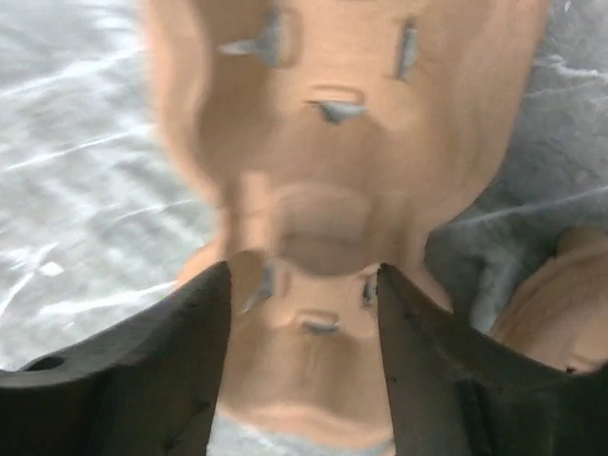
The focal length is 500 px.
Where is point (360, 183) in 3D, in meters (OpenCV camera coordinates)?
(0.019, -0.014, 0.161)

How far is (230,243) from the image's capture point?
17.6 cm

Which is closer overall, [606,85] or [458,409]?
[458,409]

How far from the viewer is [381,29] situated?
0.542ft

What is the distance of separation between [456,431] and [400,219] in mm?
104

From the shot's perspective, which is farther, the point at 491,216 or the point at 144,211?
the point at 144,211

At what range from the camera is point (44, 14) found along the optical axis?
182mm

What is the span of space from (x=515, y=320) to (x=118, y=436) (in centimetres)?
12.9

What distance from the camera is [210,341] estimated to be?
0.122 meters

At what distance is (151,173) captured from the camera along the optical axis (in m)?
0.212

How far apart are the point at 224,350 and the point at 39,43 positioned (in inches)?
5.45

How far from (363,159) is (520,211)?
7.3 cm

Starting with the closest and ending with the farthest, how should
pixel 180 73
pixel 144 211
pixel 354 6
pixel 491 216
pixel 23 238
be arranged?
pixel 180 73 → pixel 354 6 → pixel 491 216 → pixel 144 211 → pixel 23 238

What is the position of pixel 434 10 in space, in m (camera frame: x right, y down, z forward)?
(0.042, -0.069, 0.154)

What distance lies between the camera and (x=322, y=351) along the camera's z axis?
23.5 centimetres

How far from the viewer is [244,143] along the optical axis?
0.171 m

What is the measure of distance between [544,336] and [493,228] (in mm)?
62

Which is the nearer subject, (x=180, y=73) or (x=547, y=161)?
(x=180, y=73)

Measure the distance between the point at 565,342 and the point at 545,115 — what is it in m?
0.080

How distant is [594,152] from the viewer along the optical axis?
0.177 metres

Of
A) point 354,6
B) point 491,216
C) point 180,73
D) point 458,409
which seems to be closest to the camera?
point 458,409

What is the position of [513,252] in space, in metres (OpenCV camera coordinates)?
(0.088, 0.010, 0.206)

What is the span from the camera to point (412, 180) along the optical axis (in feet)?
0.535
